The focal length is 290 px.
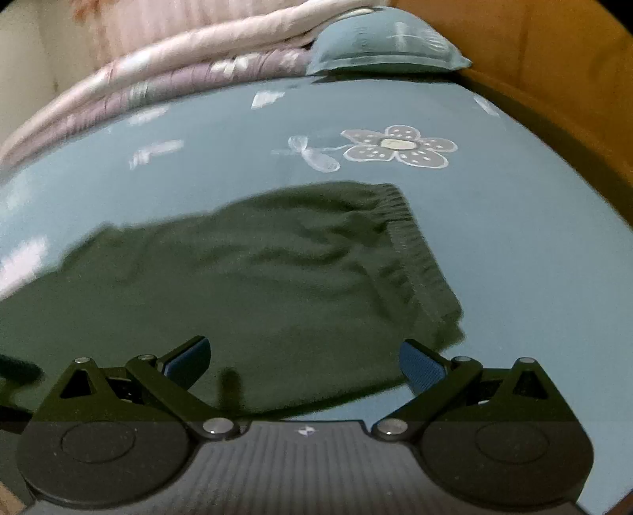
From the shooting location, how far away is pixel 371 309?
16.5 centimetres

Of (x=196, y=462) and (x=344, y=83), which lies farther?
(x=344, y=83)

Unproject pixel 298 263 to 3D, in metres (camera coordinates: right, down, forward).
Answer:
(-0.006, -0.006, 0.198)

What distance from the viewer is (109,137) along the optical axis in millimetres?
581

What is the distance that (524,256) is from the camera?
195mm

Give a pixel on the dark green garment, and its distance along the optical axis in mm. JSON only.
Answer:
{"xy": [253, 285], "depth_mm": 191}

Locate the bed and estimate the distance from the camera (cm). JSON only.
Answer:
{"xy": [514, 246], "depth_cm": 20.4}

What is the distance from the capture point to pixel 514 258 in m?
0.195

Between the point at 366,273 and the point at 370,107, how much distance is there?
407 mm

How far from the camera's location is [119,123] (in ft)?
2.178

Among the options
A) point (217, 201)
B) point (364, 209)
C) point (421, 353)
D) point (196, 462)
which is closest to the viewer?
point (196, 462)

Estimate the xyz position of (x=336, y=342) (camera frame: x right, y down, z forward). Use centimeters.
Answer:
(1.6, 3.8, 15.7)

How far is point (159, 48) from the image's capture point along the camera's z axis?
639 millimetres

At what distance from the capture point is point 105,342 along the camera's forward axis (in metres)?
0.174

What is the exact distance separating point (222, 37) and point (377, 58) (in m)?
0.457

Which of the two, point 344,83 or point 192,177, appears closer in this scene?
point 192,177

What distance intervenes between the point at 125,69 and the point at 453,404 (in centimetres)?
111.4

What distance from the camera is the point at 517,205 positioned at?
240 millimetres

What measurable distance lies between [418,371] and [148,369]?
3.94 inches
